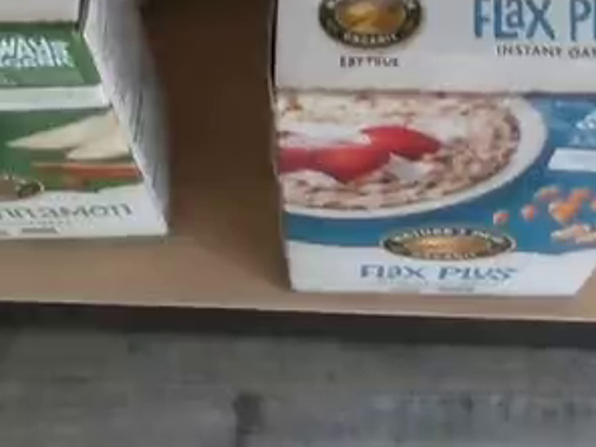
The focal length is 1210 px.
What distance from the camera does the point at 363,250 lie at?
463 millimetres

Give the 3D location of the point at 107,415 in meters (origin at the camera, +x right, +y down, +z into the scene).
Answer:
(-0.095, 0.096, 0.602)

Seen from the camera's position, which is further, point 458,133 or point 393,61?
point 458,133

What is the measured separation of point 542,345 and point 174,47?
0.231m

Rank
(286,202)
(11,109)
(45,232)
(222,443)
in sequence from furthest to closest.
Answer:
(222,443) → (45,232) → (286,202) → (11,109)

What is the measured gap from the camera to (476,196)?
412 millimetres

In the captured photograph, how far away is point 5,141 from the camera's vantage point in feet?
1.382

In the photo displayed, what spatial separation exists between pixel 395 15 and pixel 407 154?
0.166 feet

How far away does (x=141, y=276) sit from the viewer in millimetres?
539

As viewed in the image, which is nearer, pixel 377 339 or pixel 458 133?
pixel 458 133

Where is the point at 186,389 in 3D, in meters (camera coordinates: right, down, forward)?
(-0.056, 0.083, 0.604)

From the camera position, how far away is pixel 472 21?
347 millimetres

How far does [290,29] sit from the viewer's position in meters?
0.349

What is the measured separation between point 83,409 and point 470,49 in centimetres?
33.4

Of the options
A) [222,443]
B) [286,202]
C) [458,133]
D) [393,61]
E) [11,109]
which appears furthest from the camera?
[222,443]

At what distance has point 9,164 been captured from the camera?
1.444ft

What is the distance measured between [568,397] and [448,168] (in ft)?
0.807

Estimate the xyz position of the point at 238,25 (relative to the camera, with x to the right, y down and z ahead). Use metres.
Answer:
(-0.027, -0.091, 0.568)

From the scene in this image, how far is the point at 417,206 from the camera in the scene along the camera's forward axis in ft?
1.379

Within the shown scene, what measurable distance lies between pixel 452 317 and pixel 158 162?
14.8 centimetres

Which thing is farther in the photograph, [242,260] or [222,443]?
[222,443]

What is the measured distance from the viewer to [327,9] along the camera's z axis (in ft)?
1.150

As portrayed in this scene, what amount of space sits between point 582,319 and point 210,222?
171 millimetres
